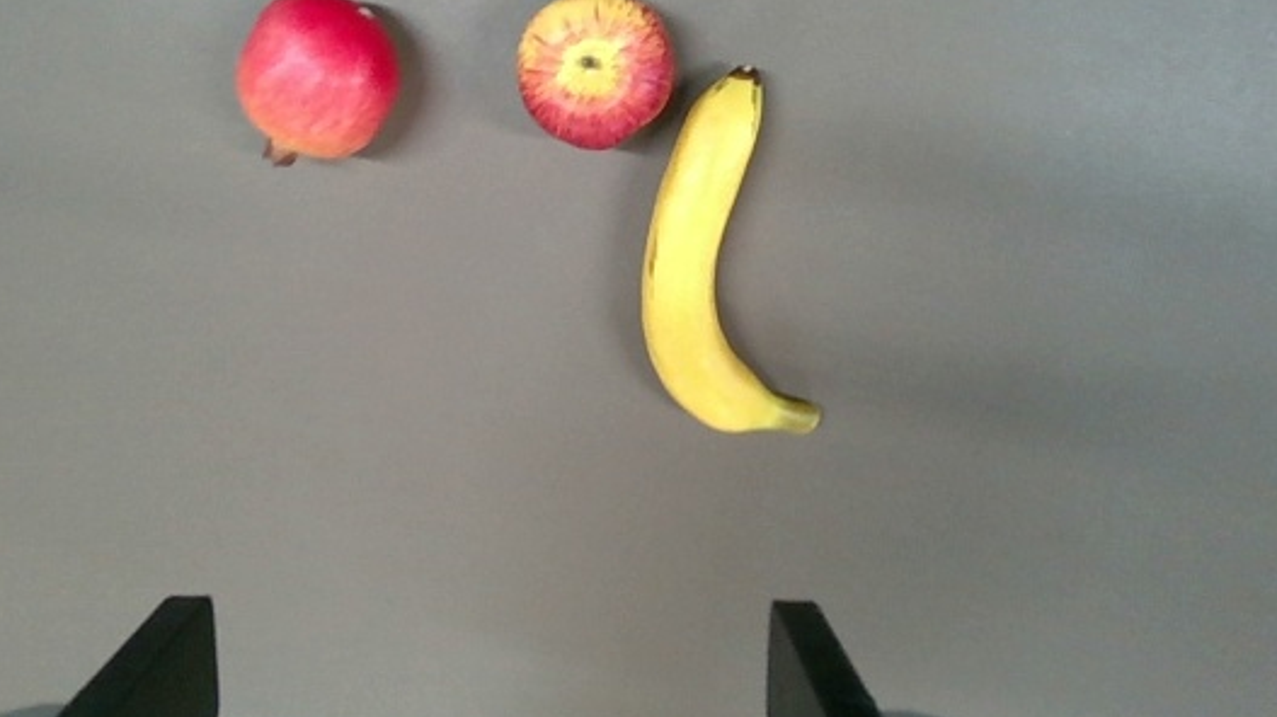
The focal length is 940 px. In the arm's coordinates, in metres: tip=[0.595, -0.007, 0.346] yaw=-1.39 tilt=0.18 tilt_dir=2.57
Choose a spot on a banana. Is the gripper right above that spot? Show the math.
Banana: at (706, 379)
Going straight down, the gripper lands at: (613, 266)
Offset right in the picture ≈ 0.049 m
Offset up in the picture ≈ -0.052 m
Picture right, in the arm's axes = (cos(yaw), sin(yaw)) = (cos(-1.39), sin(-1.39)) = (0.180, -0.984)
Picture up, in the arm's axes = (-sin(yaw), cos(yaw)) = (0.984, 0.180)
Move = offset right × picture right + offset up × picture up = 0.049 × (0.180, -0.984) + (-0.052) × (0.984, 0.180) = (-0.042, -0.058) m
Goal = tip + move = (0.595, -0.007) + (-0.042, -0.058) = (0.553, -0.065) m
Length of the move = √((-0.042)² + (-0.058)²) = 0.072 m
Lined up (within 0.02 m)? 0.072 ≥ 0.02, so no
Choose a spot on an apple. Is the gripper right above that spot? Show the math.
Apple: at (594, 54)
Going straight down, the gripper lands at: (613, 266)
Offset right in the picture ≈ -0.004 m
Offset up in the picture ≈ 0.108 m
Picture right, in the arm's axes = (cos(yaw), sin(yaw)) = (cos(-1.39), sin(-1.39)) = (0.180, -0.984)
Picture up, in the arm's axes = (-sin(yaw), cos(yaw)) = (0.984, 0.180)
Move = offset right × picture right + offset up × picture up = -0.004 × (0.180, -0.984) + 0.108 × (0.984, 0.180) = (0.106, 0.023) m
Goal = tip + move = (0.595, -0.007) + (0.106, 0.023) = (0.701, 0.016) m
Length of the move = √(0.106² + 0.023²) = 0.108 m
Lined up (within 0.02 m)? 0.108 ≥ 0.02, so no
